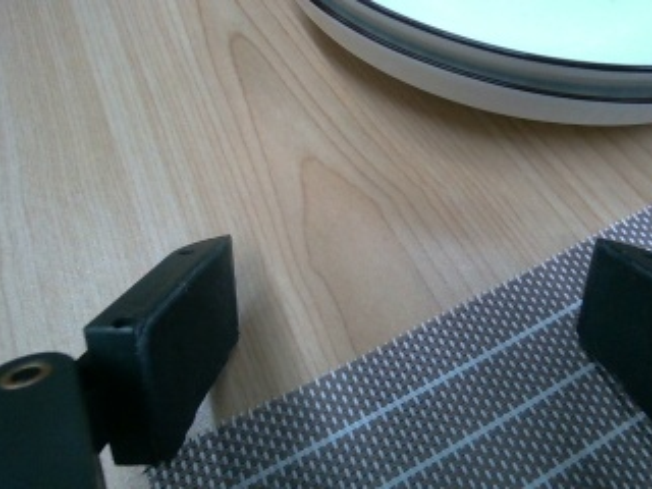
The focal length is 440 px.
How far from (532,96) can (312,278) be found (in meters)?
0.064

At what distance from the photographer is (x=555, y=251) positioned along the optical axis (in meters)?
0.106

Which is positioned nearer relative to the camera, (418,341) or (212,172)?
(418,341)

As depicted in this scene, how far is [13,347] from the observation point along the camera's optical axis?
0.347 feet

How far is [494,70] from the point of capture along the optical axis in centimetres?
9.0

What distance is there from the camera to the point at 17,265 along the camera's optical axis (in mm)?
116

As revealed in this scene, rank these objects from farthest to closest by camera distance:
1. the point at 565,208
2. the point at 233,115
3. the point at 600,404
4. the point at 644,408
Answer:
the point at 233,115 → the point at 565,208 → the point at 600,404 → the point at 644,408

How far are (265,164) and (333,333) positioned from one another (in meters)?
0.052

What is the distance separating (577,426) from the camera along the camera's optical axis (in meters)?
0.087

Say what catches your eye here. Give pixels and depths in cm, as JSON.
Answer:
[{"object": "striped mat", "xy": [504, 406], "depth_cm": 9.0}]

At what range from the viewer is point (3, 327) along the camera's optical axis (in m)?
0.108

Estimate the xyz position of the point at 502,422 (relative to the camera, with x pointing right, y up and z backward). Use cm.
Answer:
(3.6, -3.7, -8.9)

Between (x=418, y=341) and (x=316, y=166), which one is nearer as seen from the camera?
(x=418, y=341)

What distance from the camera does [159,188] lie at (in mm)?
124

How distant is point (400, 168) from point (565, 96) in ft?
0.147

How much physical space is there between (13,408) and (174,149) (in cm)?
8.7

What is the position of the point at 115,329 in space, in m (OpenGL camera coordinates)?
(-0.029, -0.012, -0.063)

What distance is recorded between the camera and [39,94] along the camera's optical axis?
144mm
